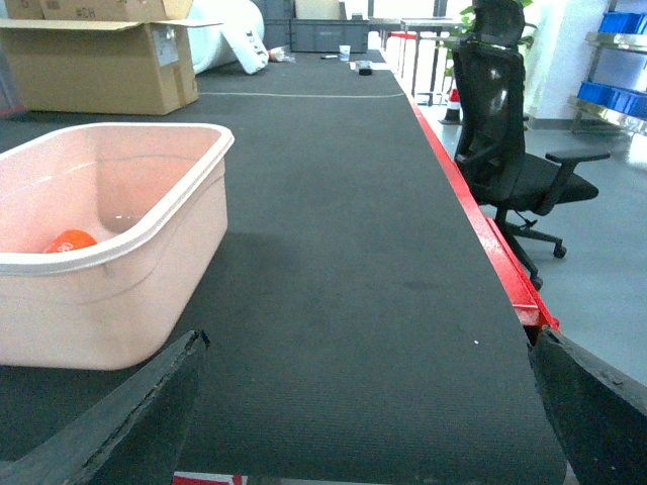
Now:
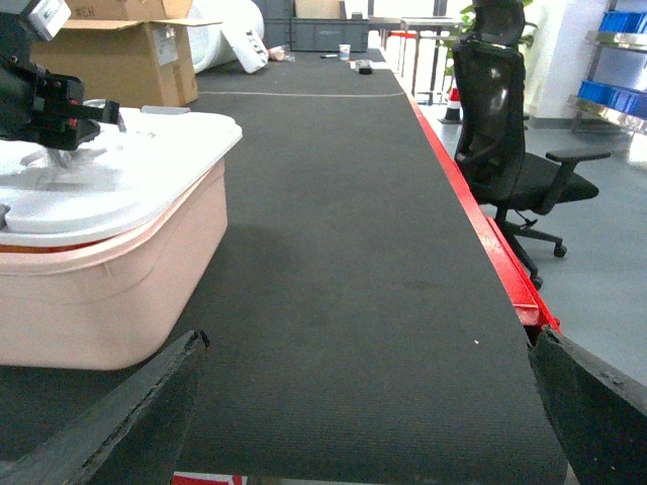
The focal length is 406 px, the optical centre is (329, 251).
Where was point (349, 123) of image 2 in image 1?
[349, 124]
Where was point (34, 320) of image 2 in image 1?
[35, 320]
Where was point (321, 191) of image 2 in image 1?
[321, 192]
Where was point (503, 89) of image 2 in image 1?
[503, 90]
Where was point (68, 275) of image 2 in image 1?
[69, 275]
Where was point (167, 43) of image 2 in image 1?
[167, 44]
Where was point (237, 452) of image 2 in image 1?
[237, 452]
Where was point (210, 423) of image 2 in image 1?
[210, 423]
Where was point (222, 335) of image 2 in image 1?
[223, 336]
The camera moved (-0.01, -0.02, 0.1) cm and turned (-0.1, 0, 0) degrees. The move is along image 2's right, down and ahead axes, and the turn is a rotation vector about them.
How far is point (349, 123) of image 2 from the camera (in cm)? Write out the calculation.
In image 1: (349, 124)
Lens distortion: small
Corrected for the turn = (349, 124) rotated by (0.1, 0, 0) degrees = (349, 123)
Shift in x = 349 − 349 = 0 px, too small to triangulate
Depth ≈ 112.2 cm
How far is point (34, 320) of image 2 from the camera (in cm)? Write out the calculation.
In image 1: (35, 320)
Lens distortion: small
Corrected for the turn = (35, 320) rotated by (0.1, 0, 0) degrees = (35, 319)
Shift in x = 35 − 34 = 1 px, too small to triangulate
Depth ≈ 30.9 cm
